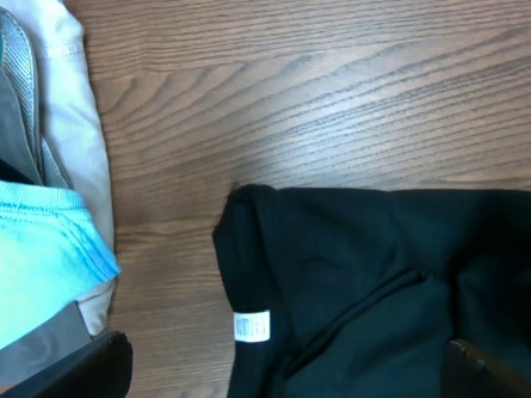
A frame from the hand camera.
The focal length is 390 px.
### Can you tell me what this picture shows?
A dark piece of fabric with a small label lies on a brown wood-grain surface, with light blue, grey and whitish fabrics at the left and dark gripper tips at the bottom corners.

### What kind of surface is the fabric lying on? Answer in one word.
Wood

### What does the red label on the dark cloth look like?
The label on the dark cloth is white, not red.

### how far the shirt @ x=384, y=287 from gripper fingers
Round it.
10 inches

